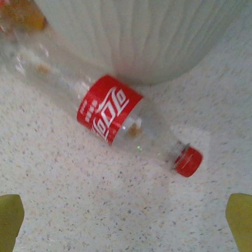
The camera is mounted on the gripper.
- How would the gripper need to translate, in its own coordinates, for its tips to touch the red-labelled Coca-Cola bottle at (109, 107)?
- Left 0.5 inches, up 0.2 inches, forward 4.4 inches.
